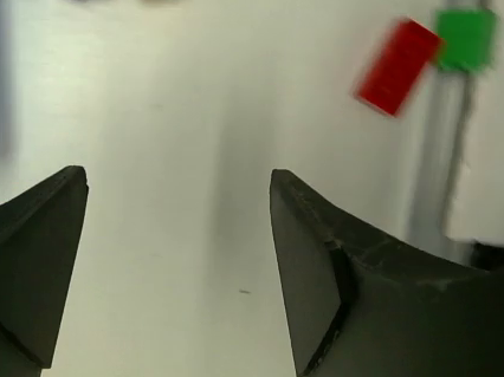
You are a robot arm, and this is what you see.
### With the gripper fingers opening to 0.021 meters, is the green square brick at (x=467, y=31) too wide to fit between them?
Yes

### Must the green square brick at (x=467, y=31) go left or right to be in the horizontal centre of the picture?
Left

